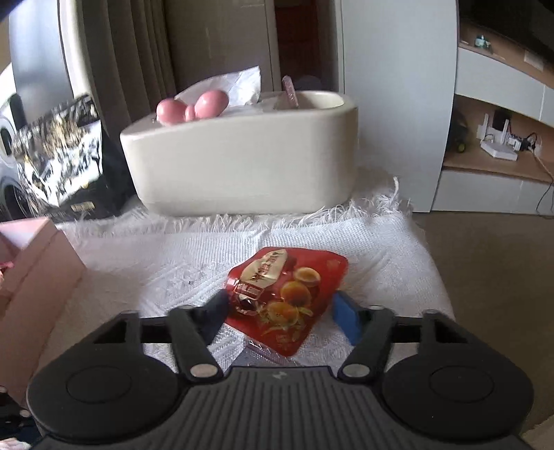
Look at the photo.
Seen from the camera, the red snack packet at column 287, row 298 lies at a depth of 14.5 centimetres.
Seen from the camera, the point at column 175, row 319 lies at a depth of 8.1 centimetres.
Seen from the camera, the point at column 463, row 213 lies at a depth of 101.0 centimetres.
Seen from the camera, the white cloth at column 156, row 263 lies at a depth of 20.1 centimetres.
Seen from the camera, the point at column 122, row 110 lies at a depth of 41.0 centimetres.
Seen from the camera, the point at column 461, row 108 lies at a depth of 91.2 centimetres.
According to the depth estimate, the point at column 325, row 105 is 23.5 centimetres from the camera.
